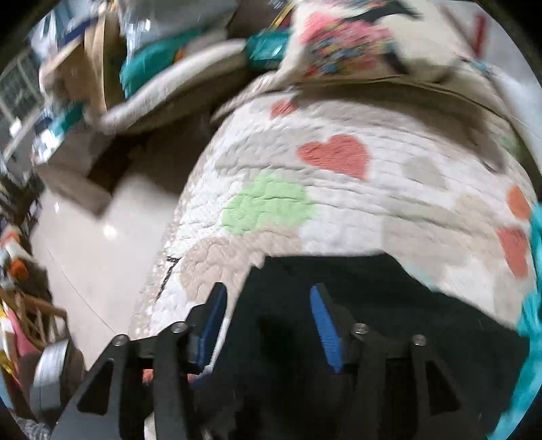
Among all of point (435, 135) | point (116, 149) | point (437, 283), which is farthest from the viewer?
point (116, 149)

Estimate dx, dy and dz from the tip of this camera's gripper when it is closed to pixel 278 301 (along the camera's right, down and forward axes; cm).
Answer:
(0.8, 2.3, 4.7)

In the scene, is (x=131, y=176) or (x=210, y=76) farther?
(x=131, y=176)

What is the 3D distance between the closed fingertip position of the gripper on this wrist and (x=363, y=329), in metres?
0.069

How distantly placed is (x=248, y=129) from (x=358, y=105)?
17.4 cm

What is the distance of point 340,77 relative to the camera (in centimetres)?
21.8

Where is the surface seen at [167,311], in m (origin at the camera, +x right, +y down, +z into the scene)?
(-0.112, 0.087, 0.201)

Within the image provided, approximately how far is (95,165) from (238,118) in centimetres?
90.3

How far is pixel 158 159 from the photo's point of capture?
87.5 cm

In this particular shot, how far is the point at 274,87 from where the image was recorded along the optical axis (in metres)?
0.313

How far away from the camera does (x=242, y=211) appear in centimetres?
23.1

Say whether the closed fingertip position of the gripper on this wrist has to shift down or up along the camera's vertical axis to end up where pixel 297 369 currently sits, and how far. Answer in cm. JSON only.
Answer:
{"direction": "down", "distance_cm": 7.7}

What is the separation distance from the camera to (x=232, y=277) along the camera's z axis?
0.199 meters

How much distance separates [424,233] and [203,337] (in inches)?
9.09

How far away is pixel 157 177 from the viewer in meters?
0.819

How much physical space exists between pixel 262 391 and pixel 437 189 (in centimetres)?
29.6

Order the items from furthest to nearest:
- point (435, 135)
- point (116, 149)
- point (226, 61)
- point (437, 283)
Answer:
point (116, 149)
point (226, 61)
point (435, 135)
point (437, 283)

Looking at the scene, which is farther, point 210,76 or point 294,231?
point 210,76

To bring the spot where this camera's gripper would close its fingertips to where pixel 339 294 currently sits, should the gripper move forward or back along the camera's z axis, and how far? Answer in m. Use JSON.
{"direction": "forward", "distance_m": 0.037}

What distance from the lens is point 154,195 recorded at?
0.776 meters

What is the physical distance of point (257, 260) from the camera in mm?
202

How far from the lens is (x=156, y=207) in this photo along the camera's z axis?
2.440 ft

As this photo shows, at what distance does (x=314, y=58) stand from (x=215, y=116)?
22.8 cm

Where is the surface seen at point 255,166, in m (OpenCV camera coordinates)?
(-0.016, -0.086, 0.257)

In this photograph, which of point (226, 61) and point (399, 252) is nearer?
point (399, 252)

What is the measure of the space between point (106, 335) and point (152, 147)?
0.941 meters

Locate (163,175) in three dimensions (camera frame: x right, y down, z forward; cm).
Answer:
(-46.3, -25.8, 81.7)
